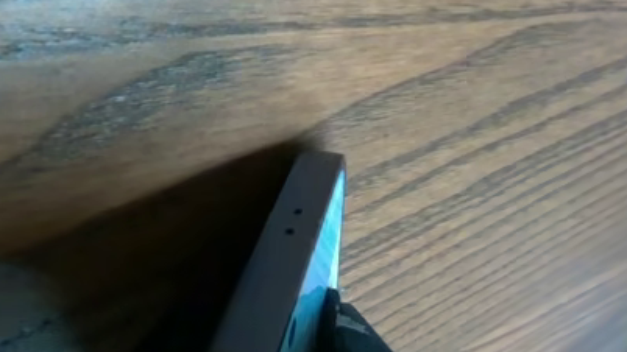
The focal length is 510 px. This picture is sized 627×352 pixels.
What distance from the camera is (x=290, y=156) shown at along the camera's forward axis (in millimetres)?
92

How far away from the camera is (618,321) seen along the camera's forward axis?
12.62 inches

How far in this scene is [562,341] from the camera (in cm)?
26.9

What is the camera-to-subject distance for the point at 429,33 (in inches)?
3.85

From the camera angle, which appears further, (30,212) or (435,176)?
(435,176)

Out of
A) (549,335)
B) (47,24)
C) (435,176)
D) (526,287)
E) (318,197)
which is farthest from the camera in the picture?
(549,335)

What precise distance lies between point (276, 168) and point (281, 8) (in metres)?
0.029

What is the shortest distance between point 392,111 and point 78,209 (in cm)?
6.1

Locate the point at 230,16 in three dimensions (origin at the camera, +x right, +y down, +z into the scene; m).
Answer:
(-0.012, -0.023, 0.071)

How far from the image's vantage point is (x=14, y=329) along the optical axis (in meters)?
0.076

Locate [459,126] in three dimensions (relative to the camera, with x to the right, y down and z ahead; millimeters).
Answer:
(33, -11, 119)

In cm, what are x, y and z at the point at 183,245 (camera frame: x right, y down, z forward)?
(-2.3, 1.2, 8.8)

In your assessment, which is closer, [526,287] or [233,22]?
[233,22]

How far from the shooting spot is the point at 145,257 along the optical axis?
3.32 inches

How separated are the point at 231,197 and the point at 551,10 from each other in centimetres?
8.5

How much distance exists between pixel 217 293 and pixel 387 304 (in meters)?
0.059

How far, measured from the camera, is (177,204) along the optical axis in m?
0.083

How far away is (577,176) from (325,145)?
11.5 cm

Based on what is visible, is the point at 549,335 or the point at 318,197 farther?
the point at 549,335

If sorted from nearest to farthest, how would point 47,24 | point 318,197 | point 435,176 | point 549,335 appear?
point 47,24 → point 318,197 → point 435,176 → point 549,335

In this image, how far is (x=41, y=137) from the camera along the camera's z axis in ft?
0.209

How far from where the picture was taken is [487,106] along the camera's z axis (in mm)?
122

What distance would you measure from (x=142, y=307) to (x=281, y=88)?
1.81 inches
